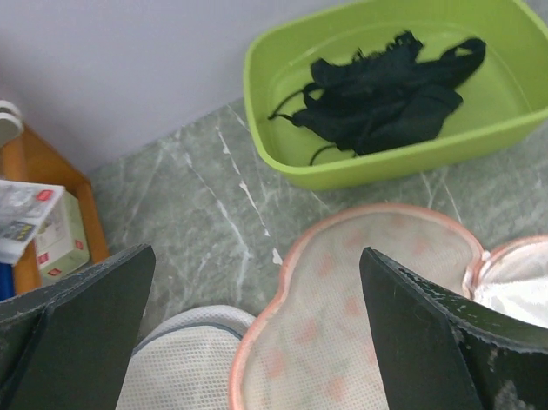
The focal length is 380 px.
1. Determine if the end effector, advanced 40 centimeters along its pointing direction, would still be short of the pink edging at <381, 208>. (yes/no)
no
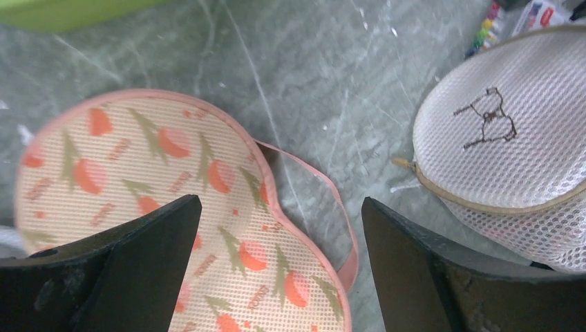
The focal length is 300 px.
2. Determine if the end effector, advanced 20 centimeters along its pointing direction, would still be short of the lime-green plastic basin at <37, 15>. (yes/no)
no
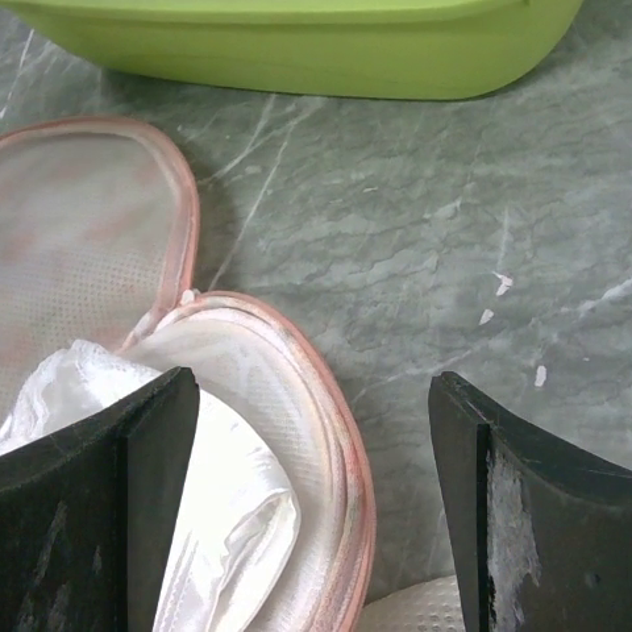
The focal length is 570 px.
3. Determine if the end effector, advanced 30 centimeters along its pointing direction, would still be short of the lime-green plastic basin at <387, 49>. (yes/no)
no
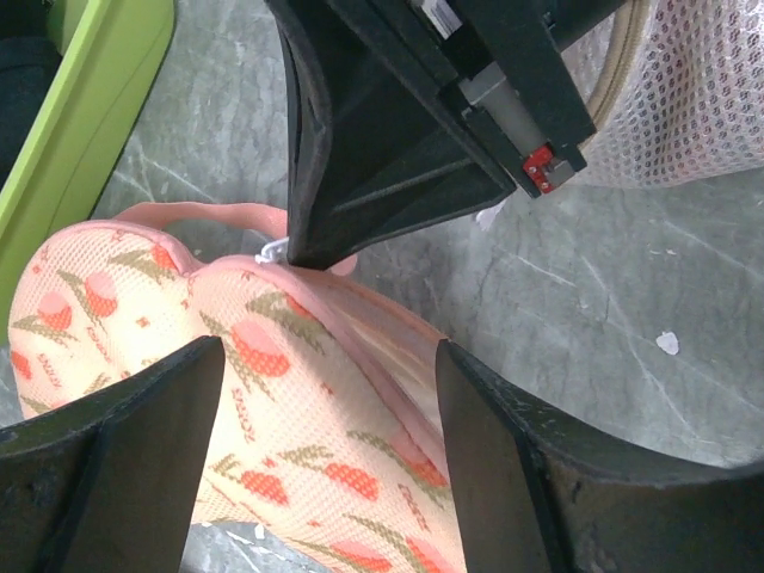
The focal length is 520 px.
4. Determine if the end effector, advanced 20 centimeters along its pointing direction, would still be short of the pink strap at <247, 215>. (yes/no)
no
